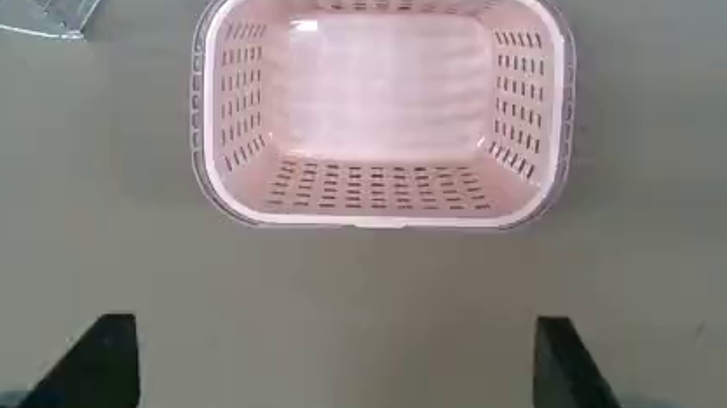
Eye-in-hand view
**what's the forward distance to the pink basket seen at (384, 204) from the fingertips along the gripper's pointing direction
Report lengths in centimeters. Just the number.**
41.7

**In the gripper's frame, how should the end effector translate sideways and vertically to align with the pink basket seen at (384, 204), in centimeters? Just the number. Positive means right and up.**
(0.8, -8.6)

